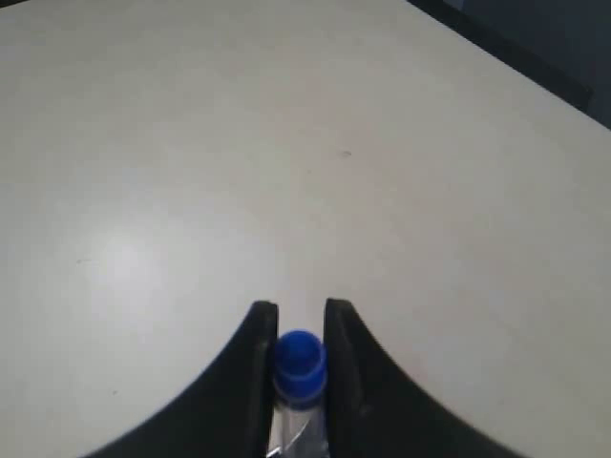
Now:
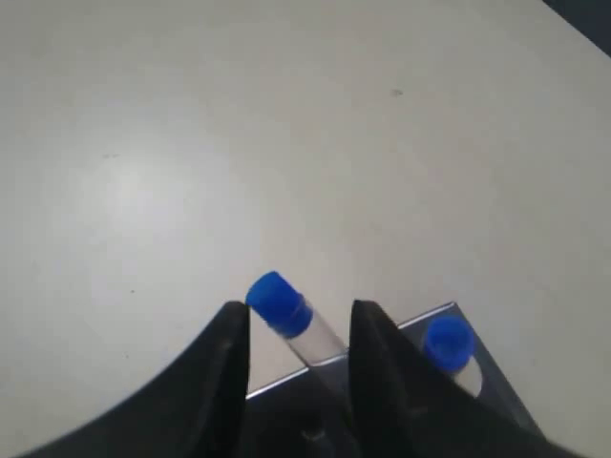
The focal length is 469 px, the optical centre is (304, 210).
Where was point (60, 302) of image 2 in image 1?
[72, 408]
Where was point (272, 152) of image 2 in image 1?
[256, 228]
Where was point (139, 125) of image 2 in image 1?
[131, 221]
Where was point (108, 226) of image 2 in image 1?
[110, 325]
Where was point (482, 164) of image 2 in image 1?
[455, 211]
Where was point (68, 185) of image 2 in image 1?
[70, 290]
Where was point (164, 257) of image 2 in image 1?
[164, 348]
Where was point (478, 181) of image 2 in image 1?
[453, 229]
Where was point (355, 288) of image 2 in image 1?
hidden
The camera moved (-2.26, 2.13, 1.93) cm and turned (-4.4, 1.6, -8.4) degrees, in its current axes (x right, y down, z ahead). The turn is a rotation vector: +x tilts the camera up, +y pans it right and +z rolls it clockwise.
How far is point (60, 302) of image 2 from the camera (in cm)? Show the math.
In image 1: (72, 408)
Lens distortion: small
Corrected for the turn = (72, 408) rotated by (4.4, -1.6, 8.4) degrees = (38, 333)
Parallax in y = 333 − 302 = 31 px
Pixels from centre = 333 − 210 = 123 px
Depth = (focal length × move down − pixels from centre × move ahead) ÷ parallax = (469 × 2.13 − 123 × 1.93) ÷ 31 = (998.97 − 237.39) ÷ 31 = 761.58 ÷ 31 = 24.6 cm
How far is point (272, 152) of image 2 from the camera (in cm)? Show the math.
In image 1: (256, 228)
Lens distortion: small
Corrected for the turn = (256, 228) rotated by (4.4, -1.6, 8.4) degrees = (243, 184)
Parallax in y = 184 − 152 = 32 px
Pixels from centre = 184 − 210 = -26 px
Depth = (focal length × move down − pixels from centre × move ahead) ÷ parallax = (469 × 2.13 − (-26) × 1.93) ÷ 32 = (998.97 − (-50.18)) ÷ 32 = 1049.15 ÷ 32 = 32.8 cm
